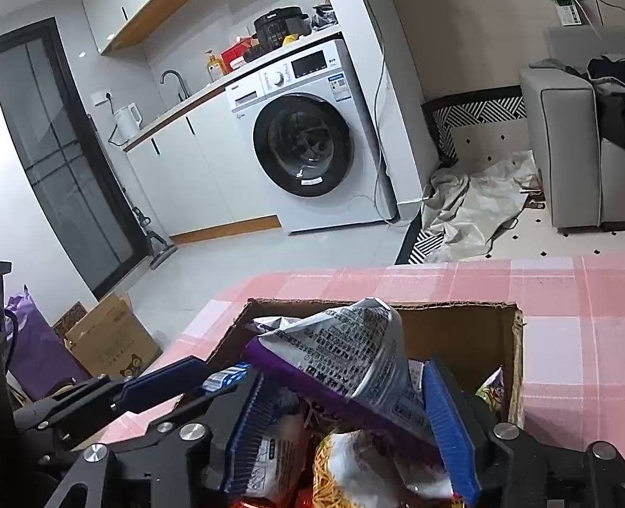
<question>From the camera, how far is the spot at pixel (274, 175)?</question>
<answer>Maybe 1.82 metres.</answer>
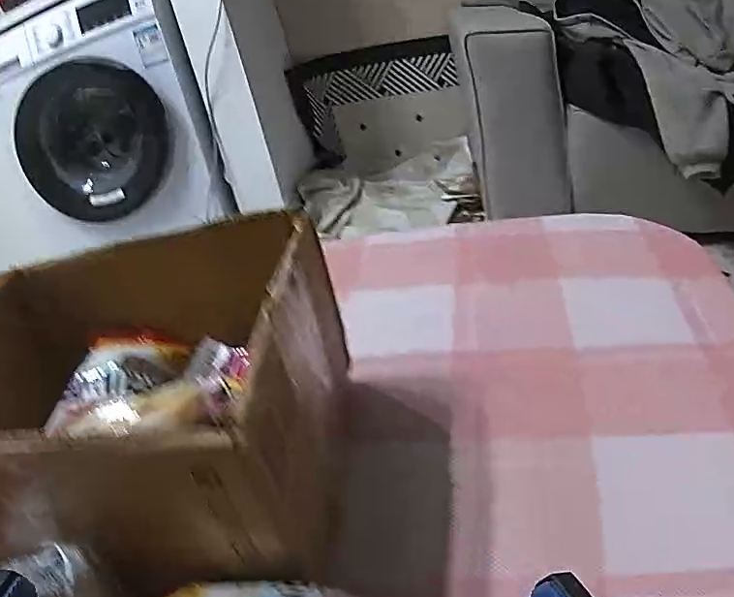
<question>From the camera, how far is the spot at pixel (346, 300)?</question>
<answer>Maybe 0.46 metres.</answer>
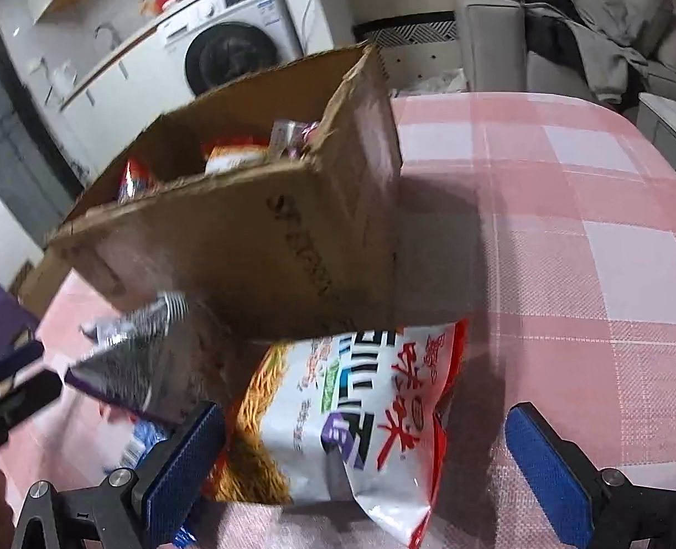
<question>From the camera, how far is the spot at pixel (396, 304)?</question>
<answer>Maybe 0.19 metres.</answer>
